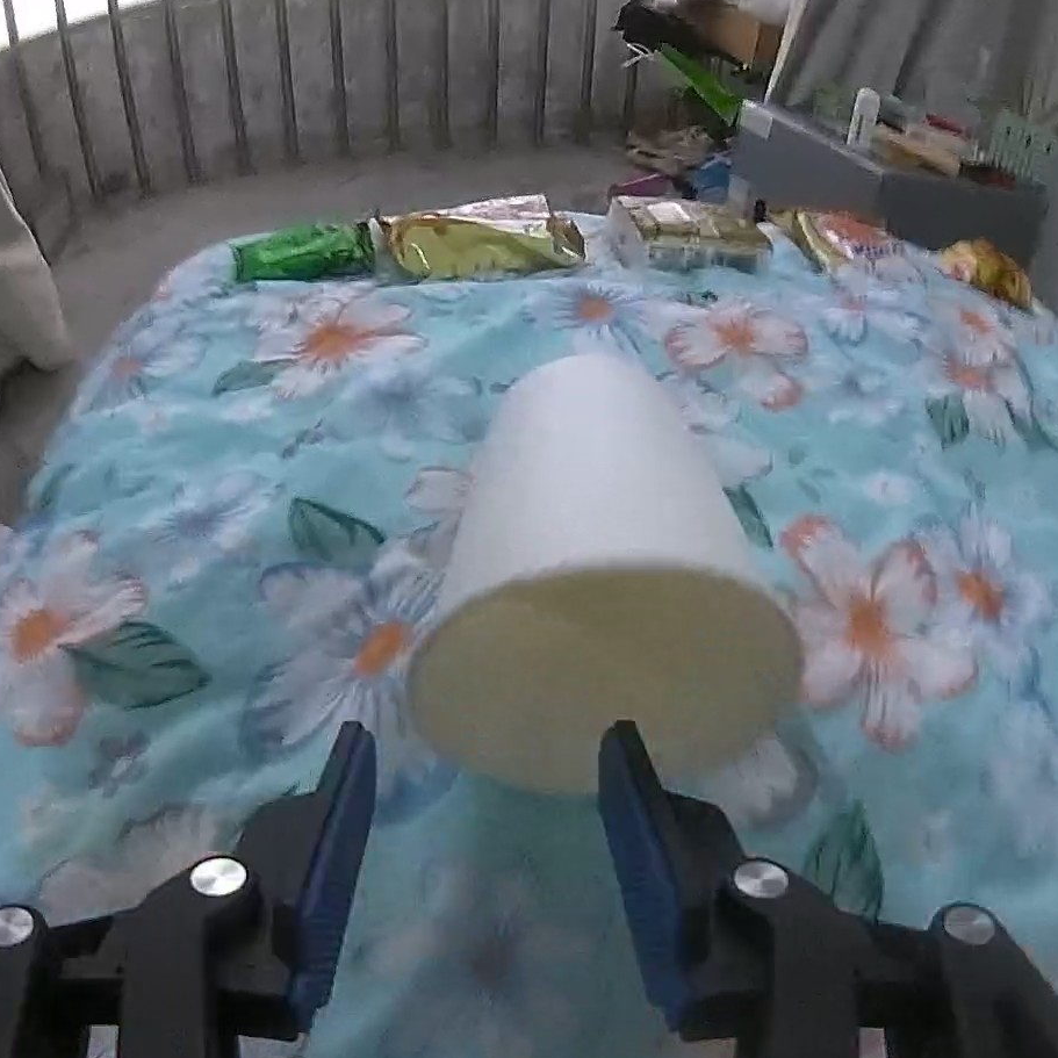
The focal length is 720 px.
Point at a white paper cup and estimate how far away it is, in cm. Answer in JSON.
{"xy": [601, 554], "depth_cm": 10.9}
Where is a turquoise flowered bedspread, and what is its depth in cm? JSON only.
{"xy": [1001, 444], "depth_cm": 23.3}
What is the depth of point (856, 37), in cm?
89.9
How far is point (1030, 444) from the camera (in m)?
0.233
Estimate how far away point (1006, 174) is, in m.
0.905
